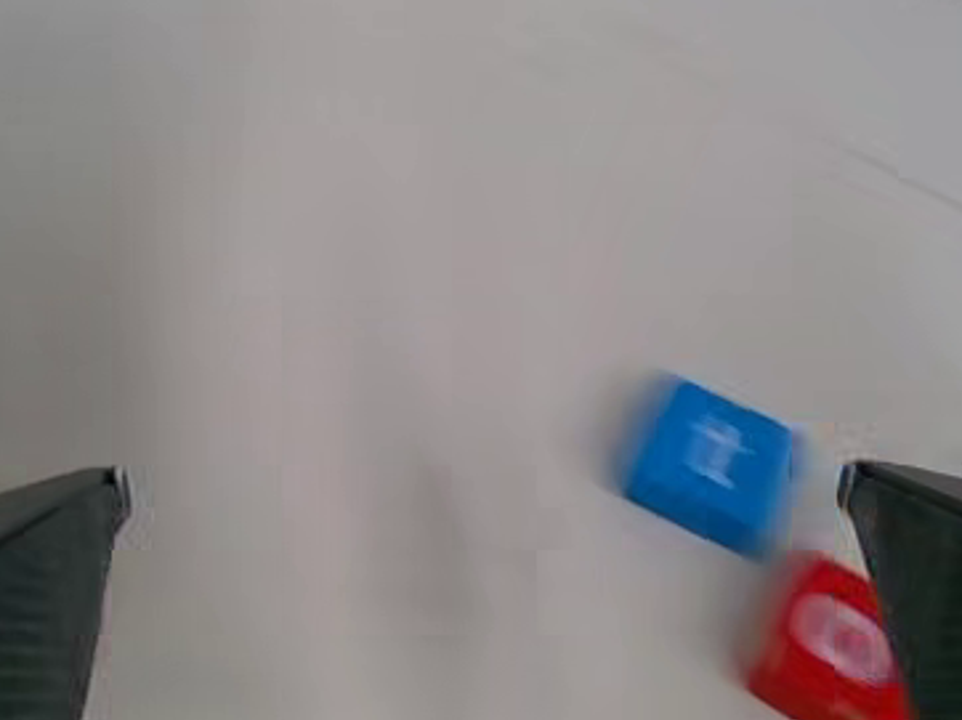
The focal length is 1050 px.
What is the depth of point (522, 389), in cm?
22.9
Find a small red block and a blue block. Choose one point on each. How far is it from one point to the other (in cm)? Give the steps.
Small red block: pixel (827, 673), depth ≈ 18.2 cm
Blue block: pixel (713, 463), depth ≈ 21.1 cm
Offset in the image plane ≈ 3.8 cm
Depth offset = 21.1 - 18.2 = 2.9 cm
Total distance = √(offset in the image plane² + depth offset²) = √(3.8² + 2.9²) = 4.8 cm
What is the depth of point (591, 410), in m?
0.227
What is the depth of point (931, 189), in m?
0.301
